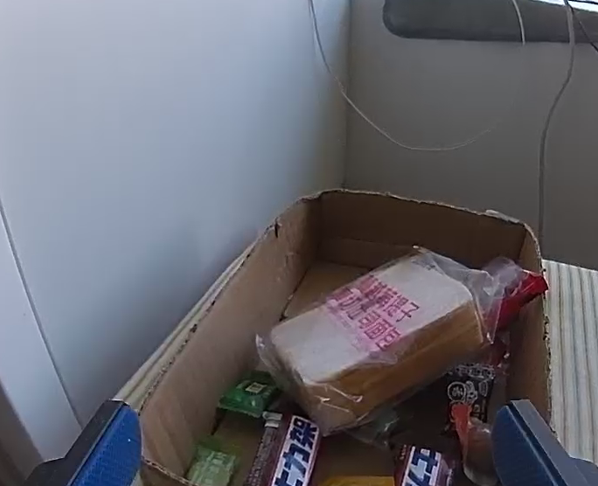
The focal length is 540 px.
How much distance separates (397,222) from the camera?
39.5 centimetres

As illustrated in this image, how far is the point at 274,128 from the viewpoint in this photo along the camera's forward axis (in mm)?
532

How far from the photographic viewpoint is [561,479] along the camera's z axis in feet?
0.25

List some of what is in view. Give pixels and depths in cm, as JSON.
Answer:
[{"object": "brown cardboard box", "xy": [223, 334], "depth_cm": 29.1}]

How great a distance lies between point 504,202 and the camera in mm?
763

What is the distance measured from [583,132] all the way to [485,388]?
0.55m

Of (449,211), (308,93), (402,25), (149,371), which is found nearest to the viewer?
(149,371)

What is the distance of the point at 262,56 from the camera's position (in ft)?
1.55

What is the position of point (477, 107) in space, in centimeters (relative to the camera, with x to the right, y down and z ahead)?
(25.0, -19.3, 71.4)

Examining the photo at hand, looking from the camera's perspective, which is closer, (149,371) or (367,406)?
(367,406)

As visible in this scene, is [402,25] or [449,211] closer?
[449,211]

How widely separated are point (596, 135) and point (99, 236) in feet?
2.17

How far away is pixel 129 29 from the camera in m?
0.29

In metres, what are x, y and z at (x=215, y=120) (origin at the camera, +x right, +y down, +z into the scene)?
(-0.066, -0.098, 0.417)

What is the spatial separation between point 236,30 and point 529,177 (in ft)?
1.65

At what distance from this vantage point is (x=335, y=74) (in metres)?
0.70

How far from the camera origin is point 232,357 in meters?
0.30

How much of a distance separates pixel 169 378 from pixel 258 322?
99mm
